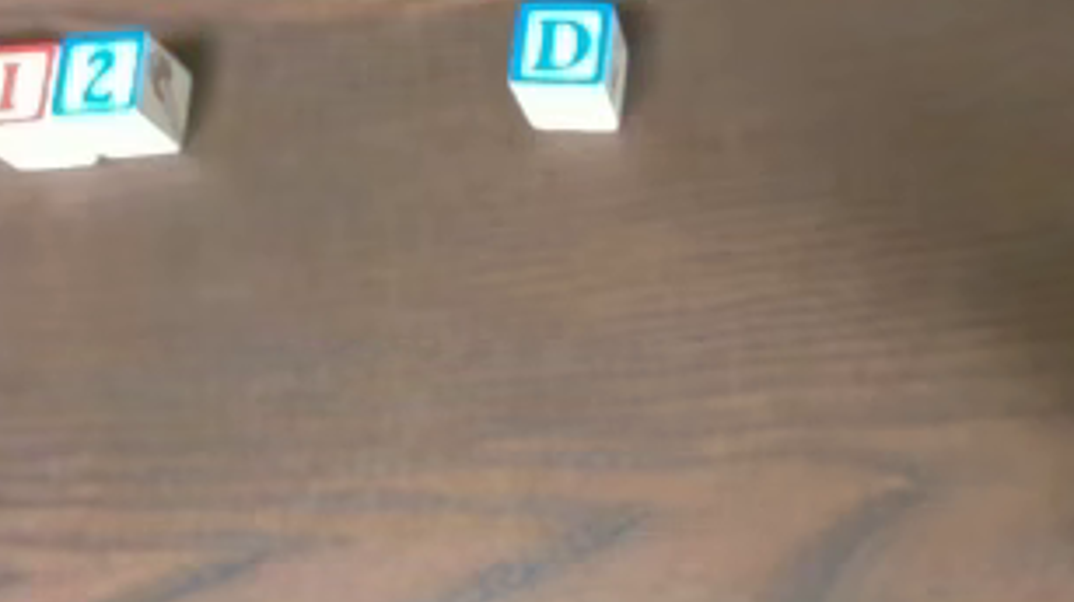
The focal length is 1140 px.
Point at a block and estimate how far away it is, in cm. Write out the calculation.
Location: (568, 50)
Opposite edges: (566, 1), (566, 131)
Size in pixels = 131 - 1 = 130 px
True size: about 4.0 cm
Depth = focal length * true size / size in pixels = 1140 * 4.0 / 130 = 35.1 cm
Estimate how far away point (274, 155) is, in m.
0.381
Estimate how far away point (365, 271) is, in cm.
36.4
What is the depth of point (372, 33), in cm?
39.2
